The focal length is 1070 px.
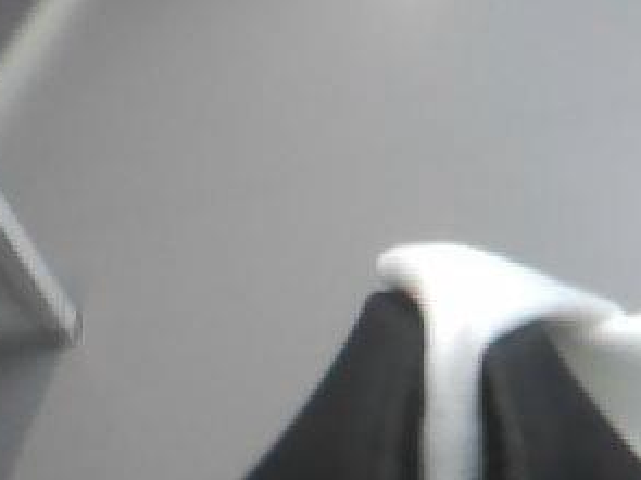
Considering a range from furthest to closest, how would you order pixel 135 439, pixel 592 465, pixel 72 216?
1. pixel 72 216
2. pixel 135 439
3. pixel 592 465

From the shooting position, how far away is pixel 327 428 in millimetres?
91

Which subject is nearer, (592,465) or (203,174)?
(592,465)

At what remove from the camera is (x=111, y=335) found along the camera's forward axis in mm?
2230

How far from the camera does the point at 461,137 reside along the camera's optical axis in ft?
7.274

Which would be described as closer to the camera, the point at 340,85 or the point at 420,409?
the point at 420,409

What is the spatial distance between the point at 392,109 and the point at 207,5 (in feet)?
3.534

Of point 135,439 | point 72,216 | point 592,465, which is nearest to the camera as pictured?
point 592,465

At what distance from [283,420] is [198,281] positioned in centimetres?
48.4

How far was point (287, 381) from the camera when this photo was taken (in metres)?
1.929

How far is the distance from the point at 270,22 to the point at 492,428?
2.994 meters

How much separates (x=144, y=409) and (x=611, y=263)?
0.870m

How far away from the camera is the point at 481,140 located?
2188 mm

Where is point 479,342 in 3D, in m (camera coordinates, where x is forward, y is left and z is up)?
(0.103, -0.015, -0.010)

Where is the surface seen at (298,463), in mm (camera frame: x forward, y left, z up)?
(87, 1, -17)

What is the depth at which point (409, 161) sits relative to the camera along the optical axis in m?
2.240

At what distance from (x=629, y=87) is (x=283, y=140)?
2.691ft

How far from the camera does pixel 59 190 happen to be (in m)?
2.745

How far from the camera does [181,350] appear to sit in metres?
2.108

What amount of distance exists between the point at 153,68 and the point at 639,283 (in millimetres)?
1778

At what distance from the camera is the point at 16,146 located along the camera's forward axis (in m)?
2.999

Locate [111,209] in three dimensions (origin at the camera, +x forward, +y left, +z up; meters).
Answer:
(2.583, 0.478, 0.076)

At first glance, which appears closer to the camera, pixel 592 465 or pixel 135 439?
pixel 592 465
